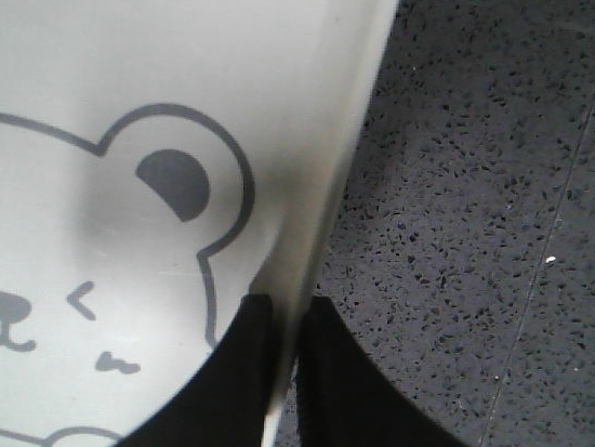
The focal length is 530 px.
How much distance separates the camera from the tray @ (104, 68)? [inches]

4.6

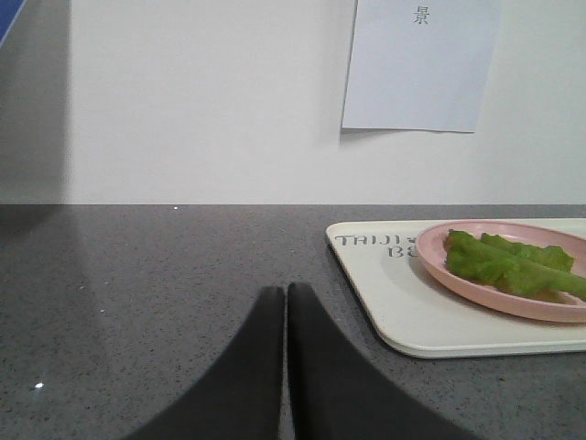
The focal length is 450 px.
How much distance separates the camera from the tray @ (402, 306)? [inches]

15.5

